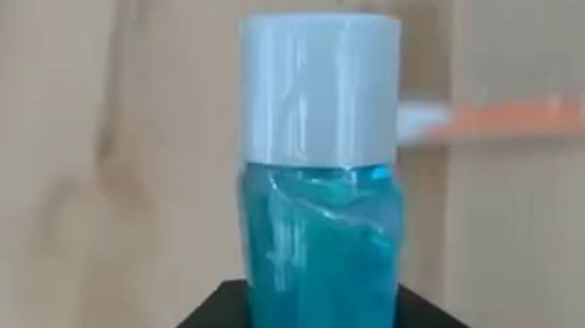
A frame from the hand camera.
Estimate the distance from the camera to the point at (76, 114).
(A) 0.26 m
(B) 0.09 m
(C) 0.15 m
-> (A) 0.26 m
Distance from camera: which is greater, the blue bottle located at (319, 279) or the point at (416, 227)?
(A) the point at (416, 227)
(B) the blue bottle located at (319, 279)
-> (A) the point at (416, 227)
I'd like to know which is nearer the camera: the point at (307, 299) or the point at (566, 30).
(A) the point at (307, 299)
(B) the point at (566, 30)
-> (A) the point at (307, 299)
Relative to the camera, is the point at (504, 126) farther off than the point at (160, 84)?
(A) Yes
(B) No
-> (B) No
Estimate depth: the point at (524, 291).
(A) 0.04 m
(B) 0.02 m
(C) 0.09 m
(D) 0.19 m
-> (D) 0.19 m
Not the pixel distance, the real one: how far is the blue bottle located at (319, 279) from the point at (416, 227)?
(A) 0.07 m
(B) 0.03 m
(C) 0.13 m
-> (C) 0.13 m
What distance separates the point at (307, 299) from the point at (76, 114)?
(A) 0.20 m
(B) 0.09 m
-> (A) 0.20 m
